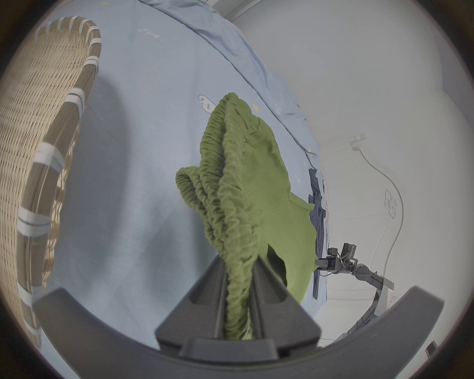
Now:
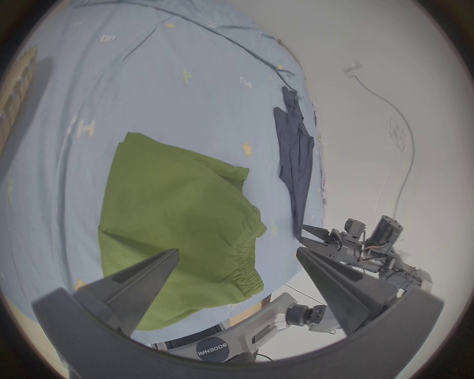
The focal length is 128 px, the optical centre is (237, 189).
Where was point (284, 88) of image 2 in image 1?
[310, 170]
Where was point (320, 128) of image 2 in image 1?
[327, 196]
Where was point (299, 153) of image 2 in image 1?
[319, 229]
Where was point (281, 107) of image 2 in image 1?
[311, 192]
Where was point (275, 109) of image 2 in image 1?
[309, 196]
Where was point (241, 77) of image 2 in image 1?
[295, 175]
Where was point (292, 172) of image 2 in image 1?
[317, 250]
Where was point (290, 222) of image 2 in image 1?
[312, 287]
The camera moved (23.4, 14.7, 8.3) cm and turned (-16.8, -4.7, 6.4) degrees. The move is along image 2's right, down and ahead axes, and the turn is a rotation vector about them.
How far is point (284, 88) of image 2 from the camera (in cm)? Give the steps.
Same point in image 1: (310, 170)
Lens distortion: too large to triangulate
Depth ≈ 50.8 cm
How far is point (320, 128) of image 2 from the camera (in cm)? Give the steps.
Same point in image 1: (327, 196)
Lens distortion: too large to triangulate
Depth ≈ 80.0 cm
